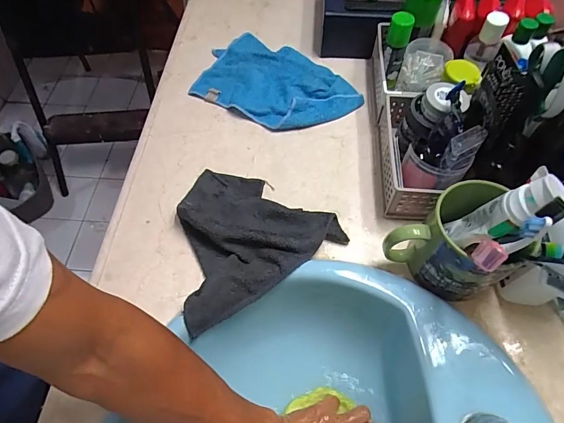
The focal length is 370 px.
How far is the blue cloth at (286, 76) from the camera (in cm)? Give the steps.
Endpoints: (212, 51), (351, 112)
Physical size ≈ 25.9 cm
Size in pixels = √((351 - 212)² + (112 - 51)²) = 152 px
Depth = focal length · physical size / size in pixels = 370 · 25.9 / 152 = 63.0 cm
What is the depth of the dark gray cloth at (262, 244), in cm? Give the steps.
Endpoints: (183, 313), (337, 218)
Physical size ≈ 24.0 cm
Size in pixels = √((337 - 183)² + (313 - 218)²) = 181 px
Depth = focal length · physical size / size in pixels = 370 · 24.0 / 181 = 49.1 cm
